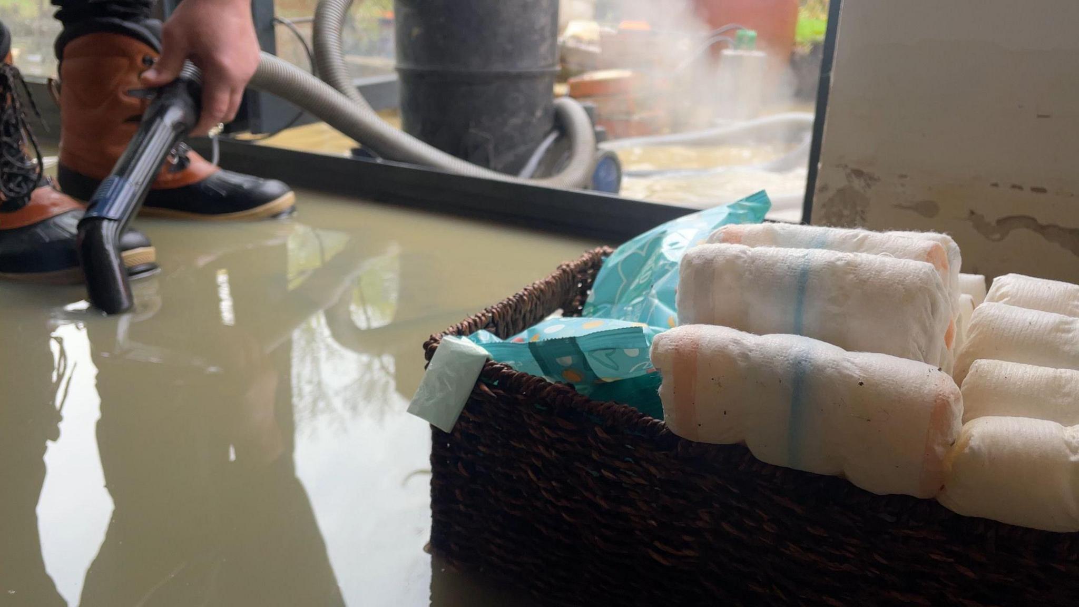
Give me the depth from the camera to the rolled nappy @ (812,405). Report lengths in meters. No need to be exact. approximately 0.59 meters
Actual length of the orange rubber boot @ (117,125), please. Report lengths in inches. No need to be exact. approximately 14 inches
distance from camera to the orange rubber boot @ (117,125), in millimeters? approximately 1539 millimeters
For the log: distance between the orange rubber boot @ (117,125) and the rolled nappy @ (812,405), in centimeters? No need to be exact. approximately 125 centimeters
